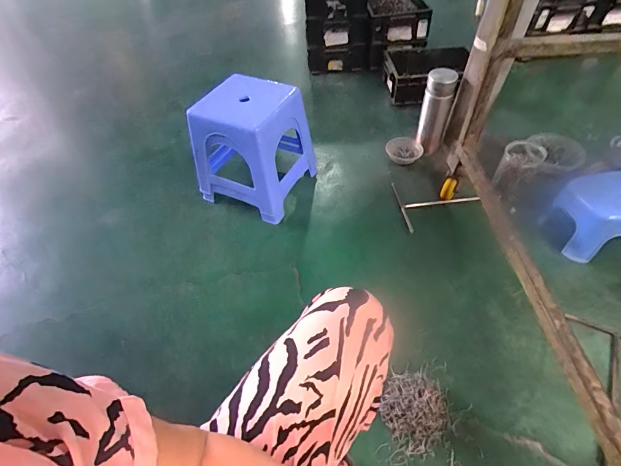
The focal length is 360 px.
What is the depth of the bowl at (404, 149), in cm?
114.7
